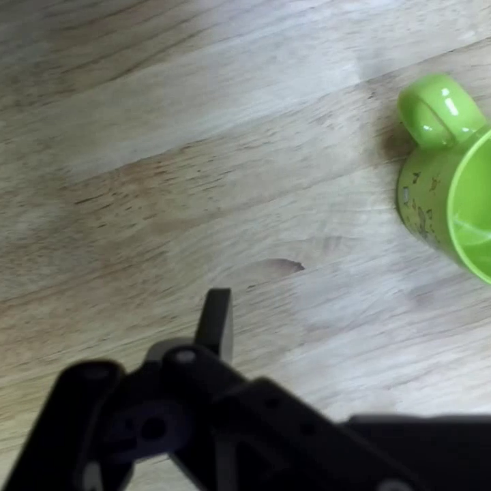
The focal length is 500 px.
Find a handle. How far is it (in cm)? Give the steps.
Position in the image: (440, 114)
Opposite edges: (409, 131), (466, 92)
Apparent size = sqrt((466 - 409)**2 + (131 - 92)**2) = 69 px
Actual size ~ 3.7 cm
Depth = focal length * actual size / apparent size = 500 * 3.7 / 69 = 26.8 cm
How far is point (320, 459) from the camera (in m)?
0.076
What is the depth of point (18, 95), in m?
0.310
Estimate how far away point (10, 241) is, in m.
0.329
